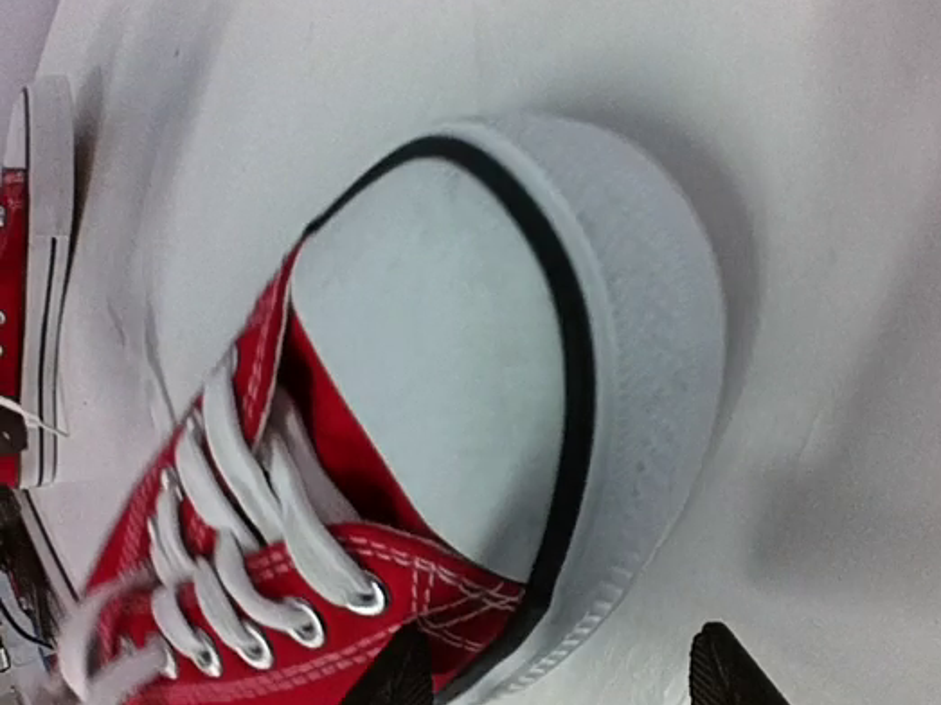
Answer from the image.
Do you need to move left to be aligned with the shoe at pixel (445, 436)? Return a boolean. Answer: true
Along the line the hand is pointing, how far ahead of the fingertips does the shoe at pixel (445, 436) lie? Reply in plain English. Answer: Looking down the gripper's axis, the fingertips are behind the shoe at pixel (445, 436) by 1.0 cm.
